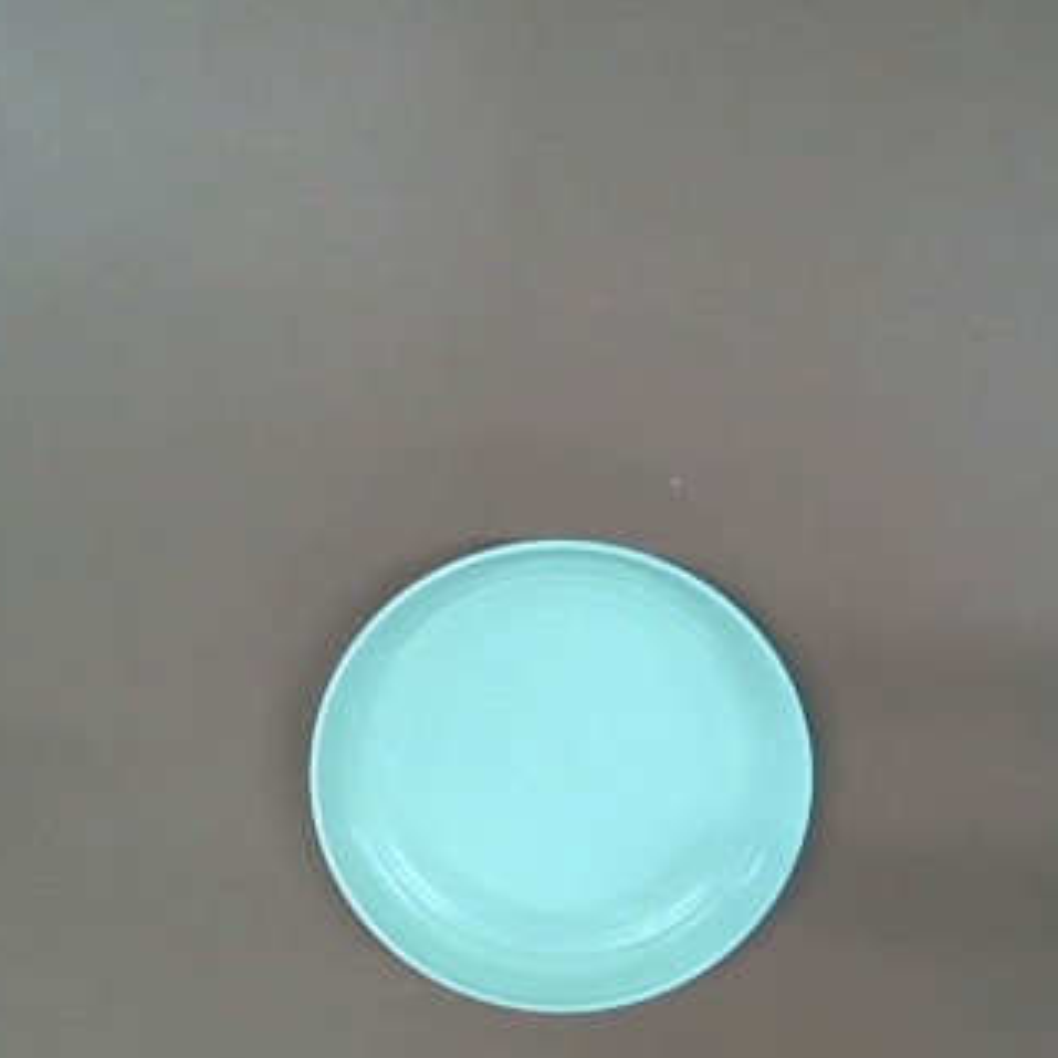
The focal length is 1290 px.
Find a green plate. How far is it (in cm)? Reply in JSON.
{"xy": [558, 777], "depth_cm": 53.2}
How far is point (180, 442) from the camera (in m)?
0.495
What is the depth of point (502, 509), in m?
0.504
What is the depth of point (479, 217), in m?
0.474
